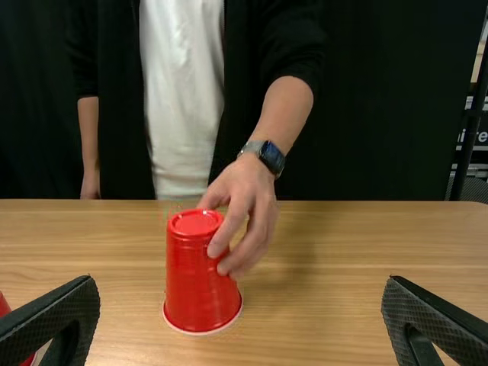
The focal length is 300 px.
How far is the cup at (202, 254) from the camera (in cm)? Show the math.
Actual size ~ 13.6 cm
Endpoints: (202, 210), (202, 334)
Apparent size = 334 - 210 = 124 px
Distance = focal length * actual size / apparent size = 300 * 13.6 / 124 = 32.9 cm
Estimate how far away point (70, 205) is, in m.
0.651
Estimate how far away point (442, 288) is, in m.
0.377
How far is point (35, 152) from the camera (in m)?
0.793
